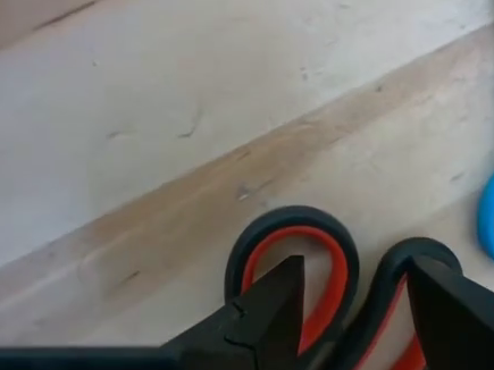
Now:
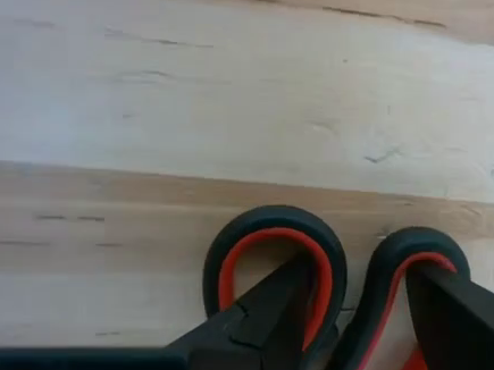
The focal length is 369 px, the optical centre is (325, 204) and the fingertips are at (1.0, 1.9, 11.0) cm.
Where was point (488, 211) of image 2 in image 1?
[327, 113]
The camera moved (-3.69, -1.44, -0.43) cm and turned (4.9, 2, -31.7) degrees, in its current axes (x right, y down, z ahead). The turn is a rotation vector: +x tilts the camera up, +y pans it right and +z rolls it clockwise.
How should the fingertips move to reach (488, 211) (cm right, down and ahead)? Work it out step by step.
In image 1: (327, 113)
Lens distortion: small
With the camera's turn undone = (327, 113) rotated by (-4.9, -2, 31.7) degrees = (353, 155)
Disparity in x = 353 - 488 = -135 px
Pixels from centre = 353 - 325 = 28 px
Depth = (focal length * move right - pixels from centre * move ahead) / disparity = (369 * (-3.69) - 28 * (-0.43)) / (-135) = (-1361.61 - (-12.04)) / (-135) = -1349.57 / (-135) = 10.0 cm
Right of the camera = (x - centre x) * depth / focal length = (488 - 325) * 10.0 / 369 = 4.4 cm
Down from the camera = (y - centre y) * depth / focal length = (211 - 204) * 10.0 / 369 = 0.2 cm
Offset = (right, down, depth) - fingertips = (4.4, 0.2, 10.0) - (1.0, 1.9, 11.0) = (3.4, -1.7, -1.0) cm
Is that point where the fingertips would close? no
